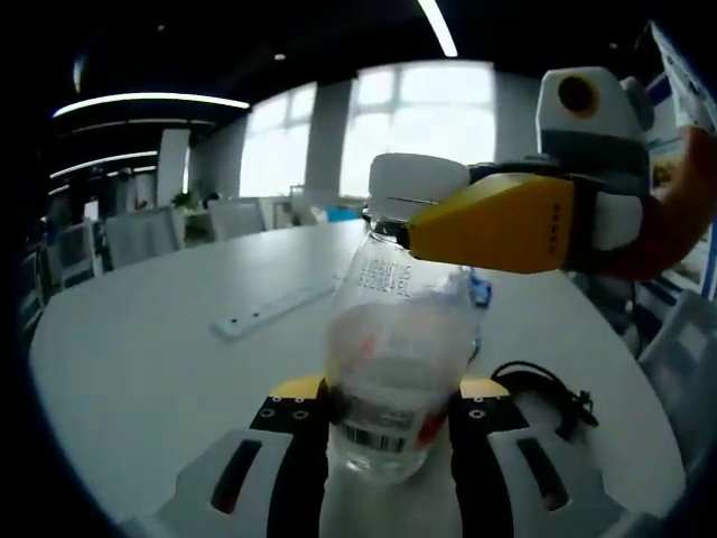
| the white power strip at <276, 312> distance to camera | 0.319 m |
| camera-to-pixel <471, 96> distance | 1.855 m |
| pixel <291, 149> depth estimate | 2.946 m |
| the white cap at <419, 183> distance from lens | 0.061 m |
| pixel <520, 186> camera distance | 0.049 m |
